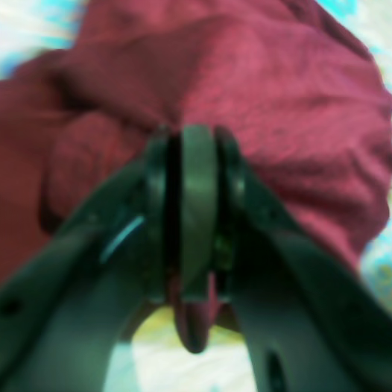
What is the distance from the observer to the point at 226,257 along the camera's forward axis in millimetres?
97

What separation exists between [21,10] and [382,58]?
0.33m

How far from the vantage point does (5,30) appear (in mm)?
209

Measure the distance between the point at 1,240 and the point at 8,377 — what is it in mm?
137

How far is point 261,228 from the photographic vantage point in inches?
3.26

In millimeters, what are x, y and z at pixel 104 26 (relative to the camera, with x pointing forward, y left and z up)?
(231, 53, 99)

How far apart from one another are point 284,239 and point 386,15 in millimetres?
433

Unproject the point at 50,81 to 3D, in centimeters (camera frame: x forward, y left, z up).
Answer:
(19.5, 7.1, 5.6)

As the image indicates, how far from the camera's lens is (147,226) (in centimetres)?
9.3

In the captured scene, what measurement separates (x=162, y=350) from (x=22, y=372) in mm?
170

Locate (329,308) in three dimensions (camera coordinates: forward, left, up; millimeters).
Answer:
(64, -21, -17)

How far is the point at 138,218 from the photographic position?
9.0 cm

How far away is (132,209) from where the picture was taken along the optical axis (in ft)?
0.30

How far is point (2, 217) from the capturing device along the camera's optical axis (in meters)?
0.17

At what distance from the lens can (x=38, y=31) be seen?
21.8 centimetres

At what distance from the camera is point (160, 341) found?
0.704 feet
